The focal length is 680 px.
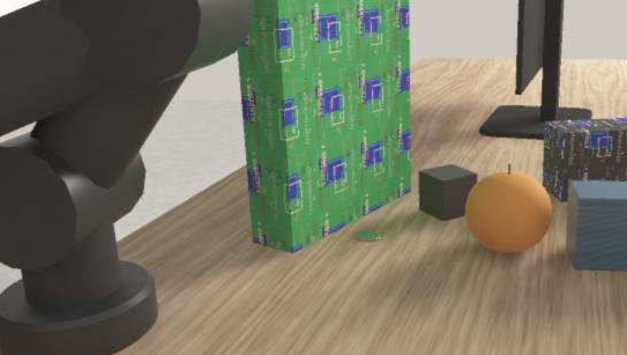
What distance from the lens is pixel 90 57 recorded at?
0.428 meters

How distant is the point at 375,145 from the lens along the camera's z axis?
2.468 feet

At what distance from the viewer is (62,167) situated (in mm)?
467

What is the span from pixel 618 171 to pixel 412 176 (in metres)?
0.257

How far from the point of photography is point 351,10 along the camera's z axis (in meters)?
0.682

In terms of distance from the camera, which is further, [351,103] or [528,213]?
[351,103]

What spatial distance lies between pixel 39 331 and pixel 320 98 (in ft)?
1.043

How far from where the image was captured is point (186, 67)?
16.65 inches

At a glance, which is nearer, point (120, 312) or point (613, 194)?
point (120, 312)

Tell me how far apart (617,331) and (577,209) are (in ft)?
0.397

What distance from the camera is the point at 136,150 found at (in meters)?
0.497

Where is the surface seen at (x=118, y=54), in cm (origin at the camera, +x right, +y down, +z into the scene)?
(-11.7, -7.4, 42.4)

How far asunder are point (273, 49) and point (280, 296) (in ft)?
0.715

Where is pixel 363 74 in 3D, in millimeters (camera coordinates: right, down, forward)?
(52, -108, 714)

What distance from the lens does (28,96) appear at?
17.08 inches

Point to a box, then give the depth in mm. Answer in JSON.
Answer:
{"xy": [607, 152], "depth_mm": 748}

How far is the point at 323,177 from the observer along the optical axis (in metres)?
0.687

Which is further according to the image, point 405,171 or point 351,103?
point 405,171
